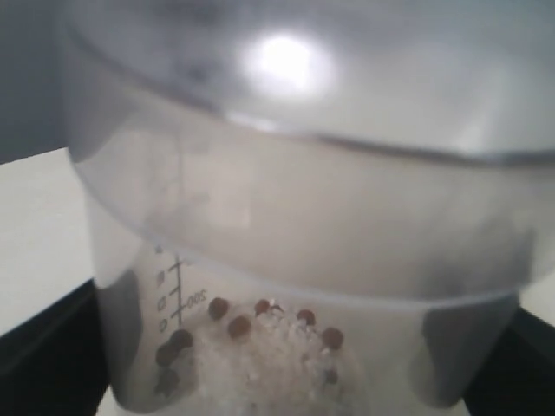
- Identify the one closer to the camera: the point at <45, 213> or the point at <29, 296>.
- The point at <29, 296>.
- Is the gap between the camera and the point at <55, 323> smaller than 40 mm? Return a boolean.
- False
- The point at <66, 226> from the point at <30, 387>, distance?
- 227 mm.
- Say whether the point at <30, 387> is located less than 120 mm from the camera that shot this. Return a boolean.
- True
- hey which is further back, the point at <31, 282> or the point at <42, 184>
- The point at <42, 184>.
- how far away is the point at <66, 226> from the camera in this shot
- 276 mm.
